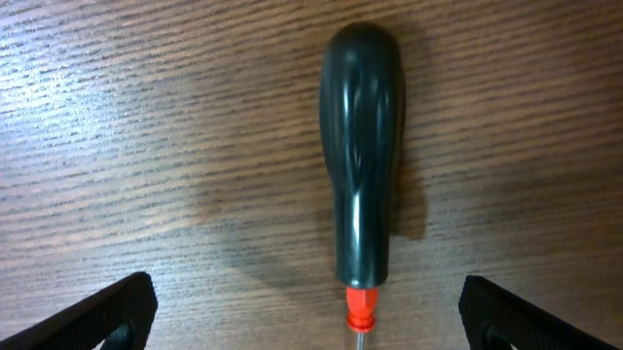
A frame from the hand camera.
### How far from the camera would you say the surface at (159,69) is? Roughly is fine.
about 93mm

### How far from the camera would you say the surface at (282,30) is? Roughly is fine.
about 90mm

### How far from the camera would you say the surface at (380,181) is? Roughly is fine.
about 88mm

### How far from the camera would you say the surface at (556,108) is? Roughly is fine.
about 97mm

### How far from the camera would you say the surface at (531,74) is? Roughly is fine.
about 93mm

